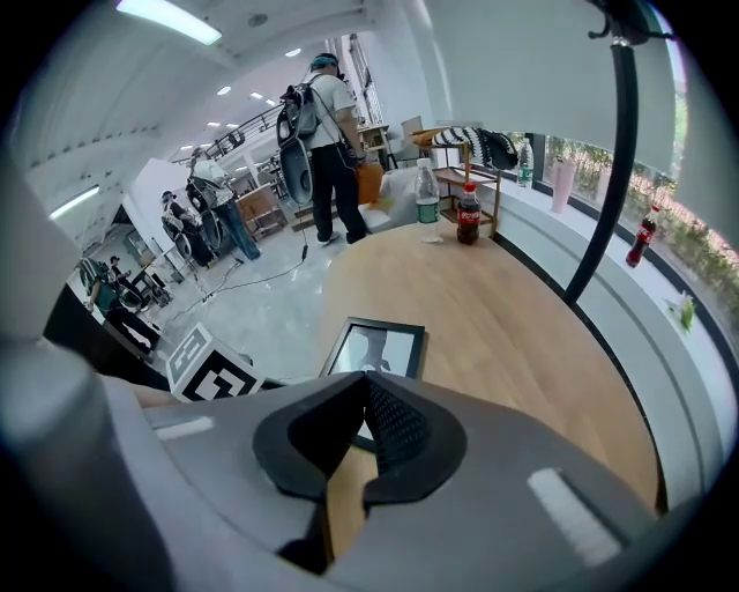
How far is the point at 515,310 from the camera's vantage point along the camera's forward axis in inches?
10.60

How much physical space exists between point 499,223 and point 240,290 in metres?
2.33

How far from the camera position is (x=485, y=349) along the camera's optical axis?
0.793ft

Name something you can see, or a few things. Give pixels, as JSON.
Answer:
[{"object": "black pole", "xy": [624, 153]}]

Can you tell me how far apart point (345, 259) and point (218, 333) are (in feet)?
4.74

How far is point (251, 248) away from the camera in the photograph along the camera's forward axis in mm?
1966

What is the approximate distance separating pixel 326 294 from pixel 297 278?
1124 mm

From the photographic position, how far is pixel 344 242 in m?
1.66

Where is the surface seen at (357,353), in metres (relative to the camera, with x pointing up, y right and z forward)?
(-0.109, -0.021, 0.295)

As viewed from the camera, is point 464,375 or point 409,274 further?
point 409,274

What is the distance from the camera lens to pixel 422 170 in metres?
0.37

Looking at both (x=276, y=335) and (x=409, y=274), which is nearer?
(x=409, y=274)

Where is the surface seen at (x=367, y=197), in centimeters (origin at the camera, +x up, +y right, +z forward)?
(83.2, -1.4, 143.7)

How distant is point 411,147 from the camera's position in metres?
1.67

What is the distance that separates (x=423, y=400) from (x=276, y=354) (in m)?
1.10

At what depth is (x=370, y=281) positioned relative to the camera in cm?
43.3

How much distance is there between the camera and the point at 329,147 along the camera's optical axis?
1012mm

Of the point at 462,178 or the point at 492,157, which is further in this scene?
the point at 462,178
